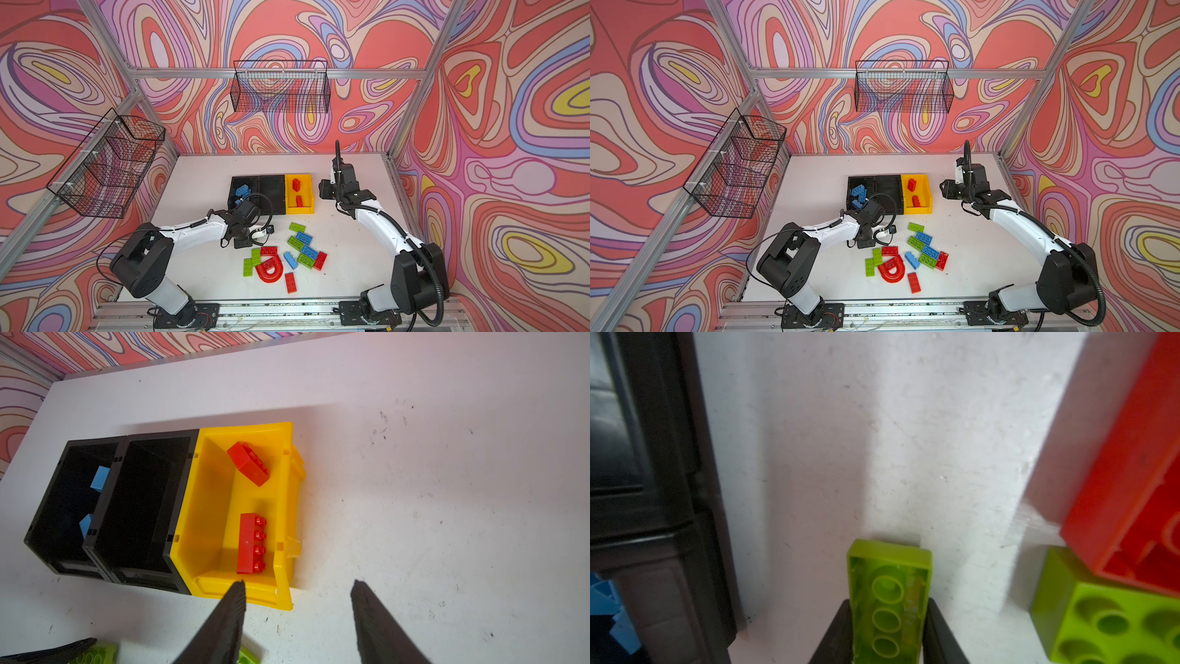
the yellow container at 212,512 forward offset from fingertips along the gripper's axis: 6.4 inches
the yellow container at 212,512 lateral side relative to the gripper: left
